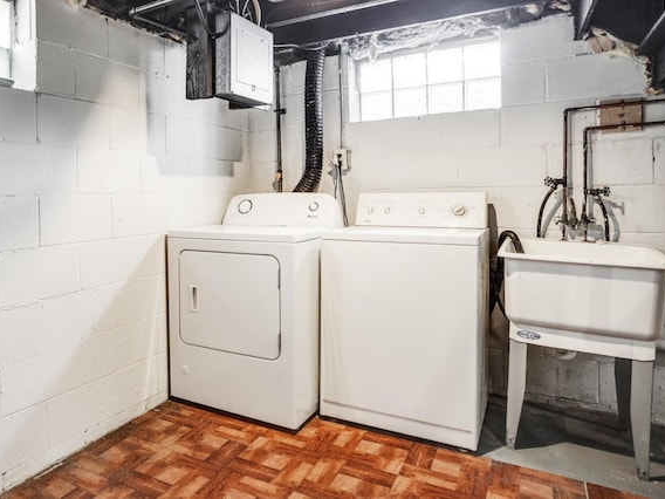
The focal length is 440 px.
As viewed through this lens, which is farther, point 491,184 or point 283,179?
point 283,179

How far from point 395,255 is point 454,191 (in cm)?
66

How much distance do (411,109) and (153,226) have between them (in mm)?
1629

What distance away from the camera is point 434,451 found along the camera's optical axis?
6.22 feet

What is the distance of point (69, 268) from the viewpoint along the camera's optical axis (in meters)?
1.88

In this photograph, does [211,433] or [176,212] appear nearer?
[211,433]

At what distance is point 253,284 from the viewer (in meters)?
2.10

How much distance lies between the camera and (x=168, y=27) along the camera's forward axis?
2.24m

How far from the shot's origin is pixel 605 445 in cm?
194

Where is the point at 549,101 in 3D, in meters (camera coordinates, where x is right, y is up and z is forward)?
(1.10, 0.75, 2.23)

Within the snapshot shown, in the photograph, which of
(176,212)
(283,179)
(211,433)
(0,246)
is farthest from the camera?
(283,179)

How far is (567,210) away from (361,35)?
146 cm

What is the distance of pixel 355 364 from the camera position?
2.09 metres

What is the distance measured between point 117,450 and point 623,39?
295cm

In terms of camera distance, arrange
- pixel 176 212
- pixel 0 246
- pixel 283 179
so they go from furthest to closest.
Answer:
pixel 283 179 > pixel 176 212 > pixel 0 246

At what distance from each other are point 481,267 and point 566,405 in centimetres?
99

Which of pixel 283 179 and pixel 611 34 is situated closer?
pixel 611 34

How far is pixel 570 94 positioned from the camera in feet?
7.18

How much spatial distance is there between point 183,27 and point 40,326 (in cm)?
161

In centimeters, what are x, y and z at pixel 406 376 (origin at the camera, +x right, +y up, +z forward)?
(33, -57, 197)

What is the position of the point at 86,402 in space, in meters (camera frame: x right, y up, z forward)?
(-1.09, -0.68, 1.96)

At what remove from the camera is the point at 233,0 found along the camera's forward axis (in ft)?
7.14

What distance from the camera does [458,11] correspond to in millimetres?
2217
